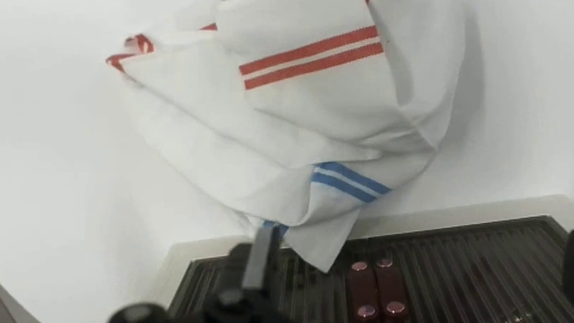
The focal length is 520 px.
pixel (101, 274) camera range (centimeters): 67
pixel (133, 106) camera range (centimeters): 56
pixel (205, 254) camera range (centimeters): 62
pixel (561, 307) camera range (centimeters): 39
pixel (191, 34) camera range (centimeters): 51
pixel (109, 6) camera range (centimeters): 56
